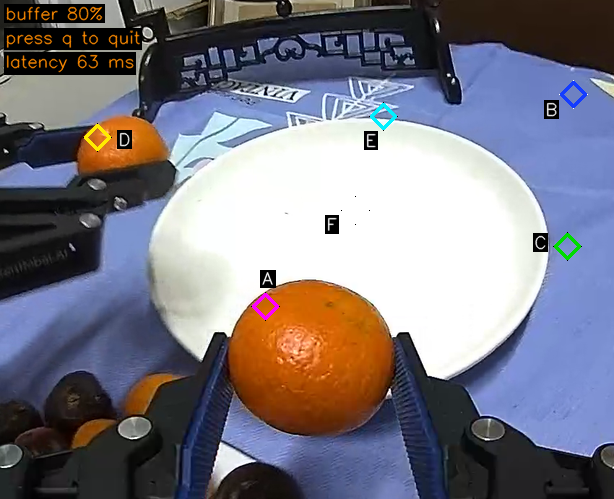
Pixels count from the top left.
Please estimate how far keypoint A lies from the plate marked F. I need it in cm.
~22.4 cm

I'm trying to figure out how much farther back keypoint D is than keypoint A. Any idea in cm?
~7.3 cm

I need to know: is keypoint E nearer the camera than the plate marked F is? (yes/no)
no

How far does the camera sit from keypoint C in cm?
~27.3 cm

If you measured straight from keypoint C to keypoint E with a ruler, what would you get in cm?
~24.4 cm

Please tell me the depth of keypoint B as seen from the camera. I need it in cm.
~44.1 cm

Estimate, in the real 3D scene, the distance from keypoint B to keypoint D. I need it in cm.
~50.6 cm

